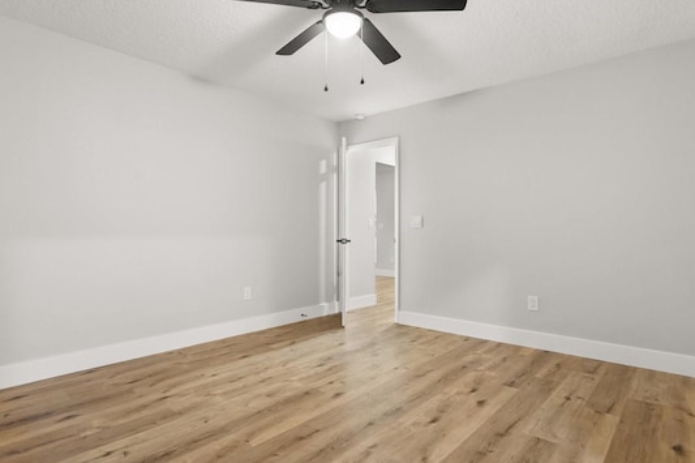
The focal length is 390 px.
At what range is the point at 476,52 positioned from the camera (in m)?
3.08

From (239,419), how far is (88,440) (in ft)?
2.42

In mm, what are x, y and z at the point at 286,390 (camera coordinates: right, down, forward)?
(-403, 1035, 2532)

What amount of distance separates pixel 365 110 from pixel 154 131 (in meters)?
2.33

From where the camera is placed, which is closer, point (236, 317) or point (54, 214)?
point (54, 214)

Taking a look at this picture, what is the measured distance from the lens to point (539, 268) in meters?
3.57

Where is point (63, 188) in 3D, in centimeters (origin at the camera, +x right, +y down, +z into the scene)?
(-208, -31, 276)

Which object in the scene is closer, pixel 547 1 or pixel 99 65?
pixel 547 1

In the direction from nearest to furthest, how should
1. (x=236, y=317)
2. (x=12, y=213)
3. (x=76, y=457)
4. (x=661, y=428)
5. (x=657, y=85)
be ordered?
(x=76, y=457) < (x=661, y=428) < (x=12, y=213) < (x=657, y=85) < (x=236, y=317)

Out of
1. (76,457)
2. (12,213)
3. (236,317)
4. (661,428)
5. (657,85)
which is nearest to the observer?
(76,457)

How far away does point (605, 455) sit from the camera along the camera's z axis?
1864mm

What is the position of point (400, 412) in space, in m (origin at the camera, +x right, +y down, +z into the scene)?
(0.30, 1.04, 2.25)

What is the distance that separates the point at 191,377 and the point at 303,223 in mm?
2226

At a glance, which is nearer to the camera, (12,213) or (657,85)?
(12,213)

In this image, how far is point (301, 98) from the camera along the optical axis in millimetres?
4142

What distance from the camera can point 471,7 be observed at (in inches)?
96.3

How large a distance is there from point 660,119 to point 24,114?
4586mm

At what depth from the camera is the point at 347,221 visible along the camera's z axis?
16.0 ft

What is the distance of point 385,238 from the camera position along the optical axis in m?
9.14

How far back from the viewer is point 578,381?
2787 millimetres

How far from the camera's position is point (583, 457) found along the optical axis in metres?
1.85

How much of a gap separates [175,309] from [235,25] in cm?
237

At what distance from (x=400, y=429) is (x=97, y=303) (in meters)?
2.42
